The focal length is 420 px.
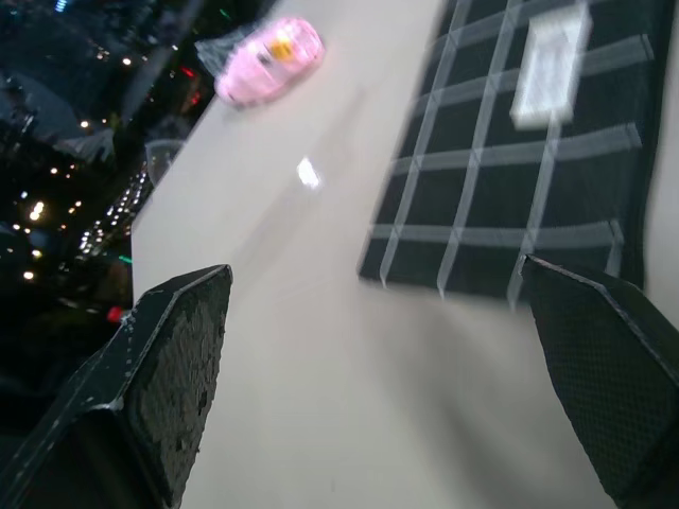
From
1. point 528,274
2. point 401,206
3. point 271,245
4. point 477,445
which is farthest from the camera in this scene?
point 271,245

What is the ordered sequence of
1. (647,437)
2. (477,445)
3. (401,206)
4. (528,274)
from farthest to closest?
(401,206)
(477,445)
(528,274)
(647,437)

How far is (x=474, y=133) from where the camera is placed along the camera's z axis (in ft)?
0.623

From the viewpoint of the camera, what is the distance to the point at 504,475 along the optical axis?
12.9 centimetres

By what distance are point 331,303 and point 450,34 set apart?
0.163 metres

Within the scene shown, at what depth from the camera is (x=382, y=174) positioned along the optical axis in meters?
0.238

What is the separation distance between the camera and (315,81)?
367mm

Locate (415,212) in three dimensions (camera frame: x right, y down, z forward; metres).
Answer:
(0.036, -0.022, 0.201)

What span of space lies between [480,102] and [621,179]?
7.8cm

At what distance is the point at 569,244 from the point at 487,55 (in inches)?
4.34

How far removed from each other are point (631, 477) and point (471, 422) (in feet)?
0.285

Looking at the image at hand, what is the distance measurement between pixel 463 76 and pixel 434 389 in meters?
0.151

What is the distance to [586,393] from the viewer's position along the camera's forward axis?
0.075 m

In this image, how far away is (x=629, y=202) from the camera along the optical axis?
13.4 cm

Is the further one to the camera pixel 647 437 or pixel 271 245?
pixel 271 245

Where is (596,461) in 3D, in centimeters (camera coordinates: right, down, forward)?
(4.5, 3.5, 7.2)

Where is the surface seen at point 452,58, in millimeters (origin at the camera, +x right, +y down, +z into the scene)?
(60, -106, 221)

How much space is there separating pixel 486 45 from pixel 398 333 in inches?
5.75

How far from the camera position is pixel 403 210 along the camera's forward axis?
20.8 centimetres

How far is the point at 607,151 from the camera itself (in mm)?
143

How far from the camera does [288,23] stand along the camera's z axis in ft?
1.304

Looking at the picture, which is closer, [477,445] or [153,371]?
[153,371]
